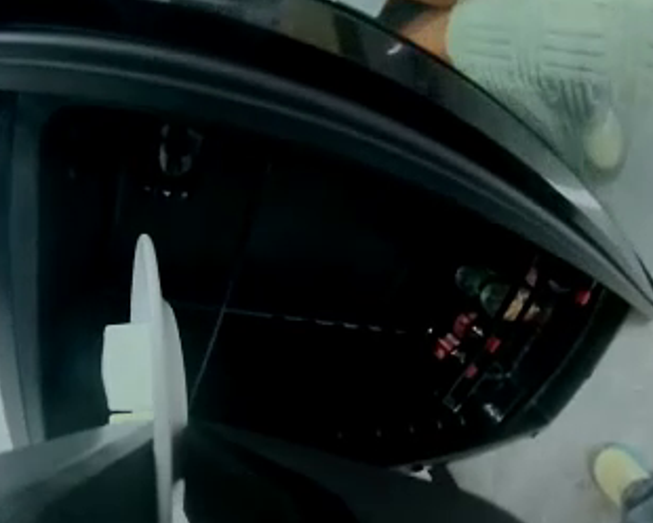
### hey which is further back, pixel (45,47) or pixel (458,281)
pixel (458,281)

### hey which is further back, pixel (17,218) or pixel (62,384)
pixel (62,384)

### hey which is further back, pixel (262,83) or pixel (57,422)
pixel (57,422)

